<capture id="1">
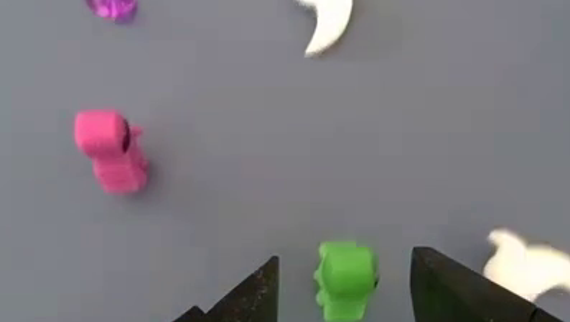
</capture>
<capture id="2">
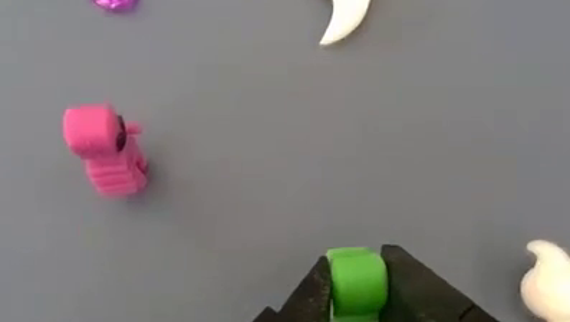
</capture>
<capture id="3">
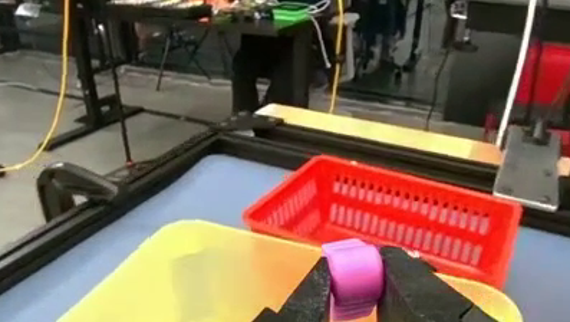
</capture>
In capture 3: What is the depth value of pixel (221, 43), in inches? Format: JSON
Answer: {"value_in": 142.7}
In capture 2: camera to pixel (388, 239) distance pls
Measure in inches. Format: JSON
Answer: {"value_in": 4.9}
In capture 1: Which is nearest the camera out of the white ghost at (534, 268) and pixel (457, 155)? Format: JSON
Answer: {"value": "white ghost at (534, 268)"}
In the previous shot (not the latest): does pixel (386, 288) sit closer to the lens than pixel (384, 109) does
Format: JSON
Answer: {"value": true}
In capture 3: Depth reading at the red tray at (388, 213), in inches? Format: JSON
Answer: {"value_in": 13.8}
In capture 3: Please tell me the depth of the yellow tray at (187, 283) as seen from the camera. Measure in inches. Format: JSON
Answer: {"value_in": 10.6}
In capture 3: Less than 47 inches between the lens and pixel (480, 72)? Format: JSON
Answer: {"value": false}
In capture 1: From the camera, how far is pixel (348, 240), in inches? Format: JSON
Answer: {"value_in": 5.4}
